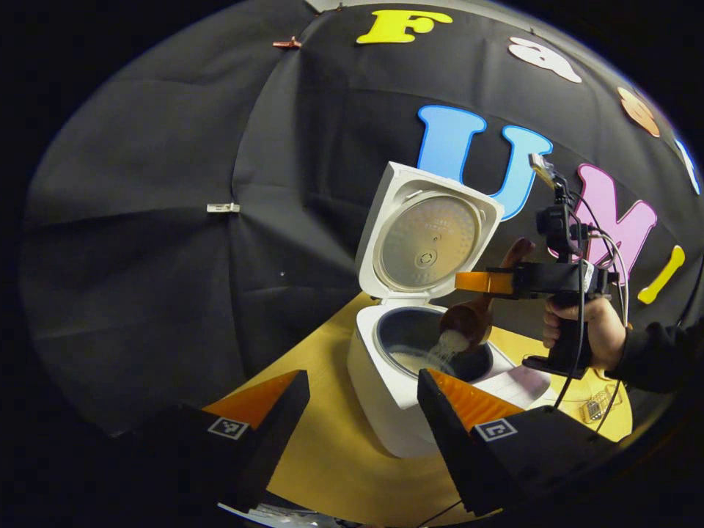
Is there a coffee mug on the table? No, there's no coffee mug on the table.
Nearer to camera: the dark inner pot at (421, 352), or the white rice cooker at (386, 400)? white rice cooker
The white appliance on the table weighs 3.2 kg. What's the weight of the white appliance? It weighs 3.2 kg.
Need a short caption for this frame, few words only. Scooping rice at a rice cooker
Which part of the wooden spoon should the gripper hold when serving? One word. Handle
How far is it from the white rice cooker at (386, 400) over to the surface at (312, 246)? Answer in cm. A rough figure will do. Digits only. 60
Looking at this photo, what's the depth of the surface at (312, 246)? Answer in cm. A rough figure will do. Digits only. 75
Compared with the surface at (408, 379), is the surface at (434, 138) farther from the camera? yes
